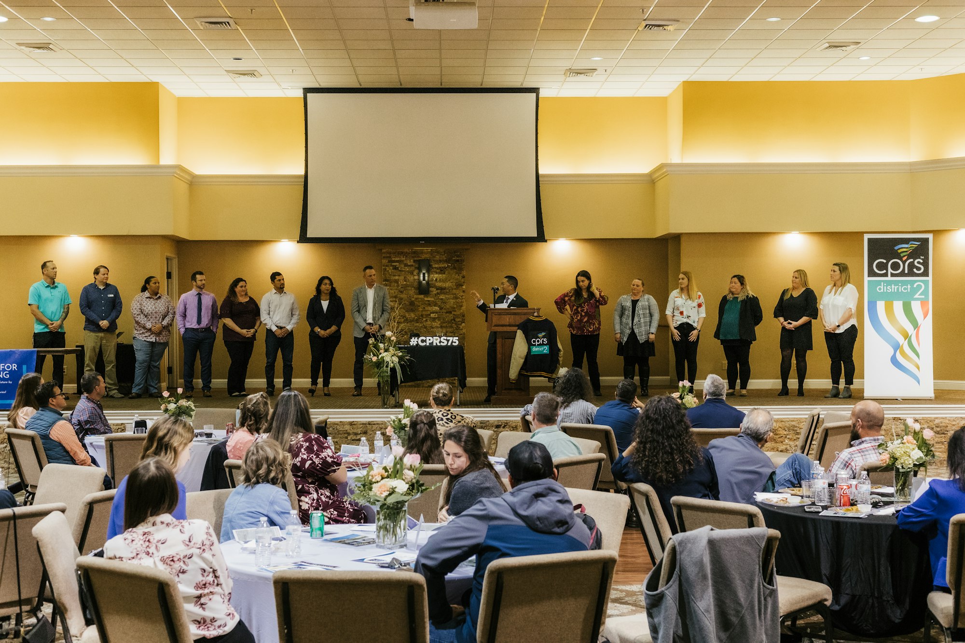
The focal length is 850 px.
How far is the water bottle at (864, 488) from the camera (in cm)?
448.0
